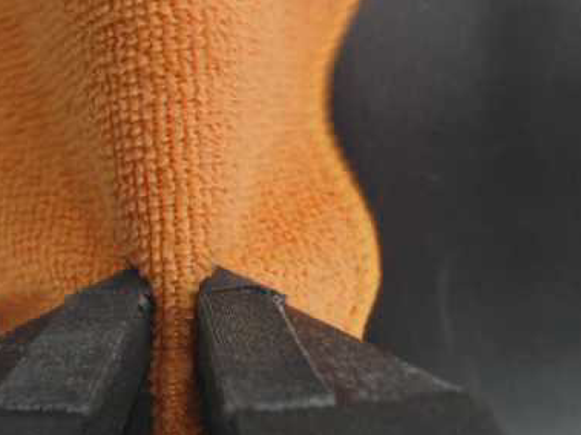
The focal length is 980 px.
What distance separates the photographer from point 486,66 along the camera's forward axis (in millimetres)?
283

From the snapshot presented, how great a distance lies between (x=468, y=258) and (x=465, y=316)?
17 millimetres

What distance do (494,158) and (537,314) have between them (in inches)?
1.84

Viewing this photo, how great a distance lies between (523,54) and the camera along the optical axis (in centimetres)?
28.2

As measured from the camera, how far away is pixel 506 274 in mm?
287

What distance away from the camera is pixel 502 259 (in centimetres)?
28.7

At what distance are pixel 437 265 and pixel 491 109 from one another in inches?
1.84

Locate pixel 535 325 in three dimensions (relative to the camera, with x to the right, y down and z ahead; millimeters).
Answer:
(70, 31, 288)

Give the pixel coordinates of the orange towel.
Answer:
(166, 106)

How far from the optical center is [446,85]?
0.282 metres

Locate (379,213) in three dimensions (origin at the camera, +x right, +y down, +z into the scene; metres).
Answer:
(0.025, -0.001, 0.284)

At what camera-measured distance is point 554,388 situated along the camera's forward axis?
0.951 feet

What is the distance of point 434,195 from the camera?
28.5 cm

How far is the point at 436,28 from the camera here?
281 mm
